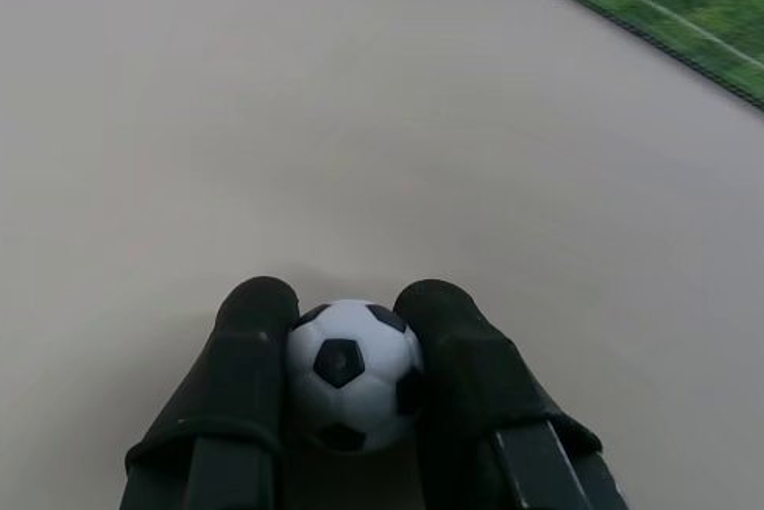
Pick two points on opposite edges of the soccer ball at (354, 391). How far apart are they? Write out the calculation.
Actual span ≈ 2.0 cm
Endpoints: (354, 300), (354, 453)
Apparent span = 453 - 300 = 153 px
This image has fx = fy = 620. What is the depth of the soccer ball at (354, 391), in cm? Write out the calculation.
Depth = focal length · actual span / apparent span = 620 · 2.0 / 153 = 8.1 cm
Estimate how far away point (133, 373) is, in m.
0.098
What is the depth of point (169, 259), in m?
0.114
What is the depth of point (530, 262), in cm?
11.5
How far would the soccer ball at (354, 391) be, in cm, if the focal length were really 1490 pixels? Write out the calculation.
Depth = focal length · actual span / apparent span = 1490 · 2.0 / 153 = 19.5 cm
